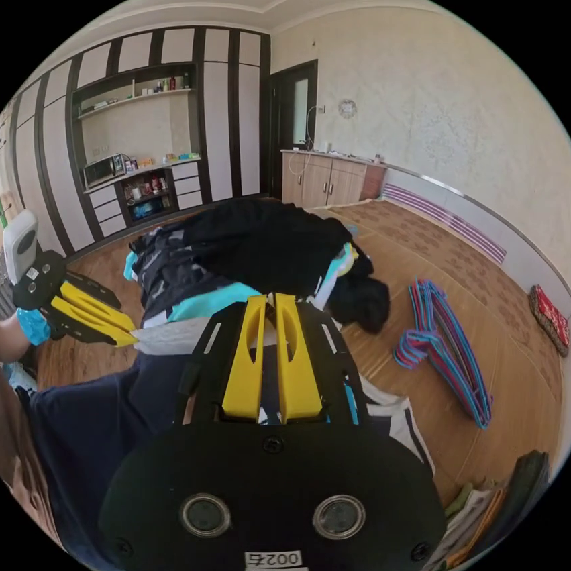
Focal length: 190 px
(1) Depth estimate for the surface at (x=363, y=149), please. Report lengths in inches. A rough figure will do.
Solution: 66 in
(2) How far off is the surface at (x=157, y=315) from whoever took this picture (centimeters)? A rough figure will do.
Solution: 36 cm
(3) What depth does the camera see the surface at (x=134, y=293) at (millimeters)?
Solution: 1254 mm
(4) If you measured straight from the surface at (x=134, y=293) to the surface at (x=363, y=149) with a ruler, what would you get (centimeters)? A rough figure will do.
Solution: 269 cm
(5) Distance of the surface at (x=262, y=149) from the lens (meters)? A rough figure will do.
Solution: 2.66 m
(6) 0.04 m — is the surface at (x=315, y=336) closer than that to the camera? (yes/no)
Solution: No
